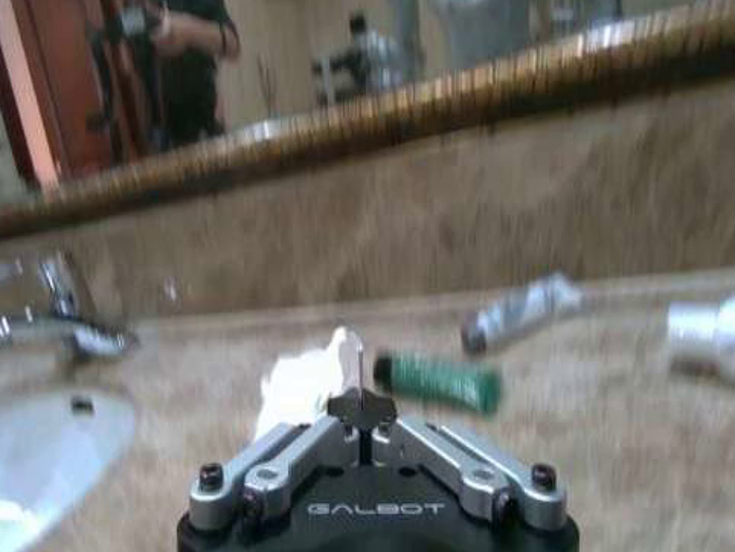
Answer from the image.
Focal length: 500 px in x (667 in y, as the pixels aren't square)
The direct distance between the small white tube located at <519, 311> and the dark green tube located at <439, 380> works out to 10.4 cm.
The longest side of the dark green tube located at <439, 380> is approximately 10.1 cm.
